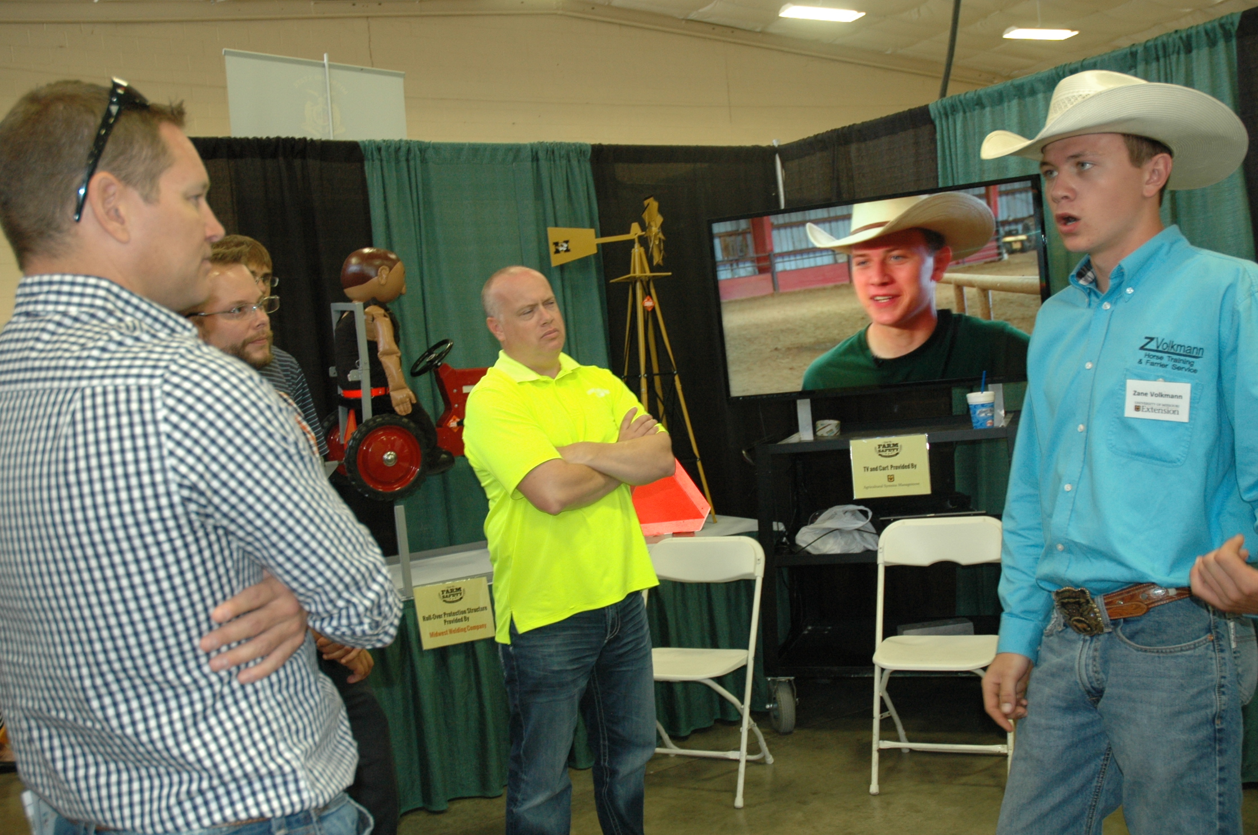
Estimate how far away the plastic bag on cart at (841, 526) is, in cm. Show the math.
Opposite edges: (795, 539), (878, 536)
Actual size ≈ 35.1 cm
Size in pixels = sqrt((878 - 795)^2 + (539 - 536)^2) = 83 px
Focal length ≈ 910 px
Distance from the camera = focal length * actual size / size in pixels = 910 * 35.1 / 83 = 384.8 cm
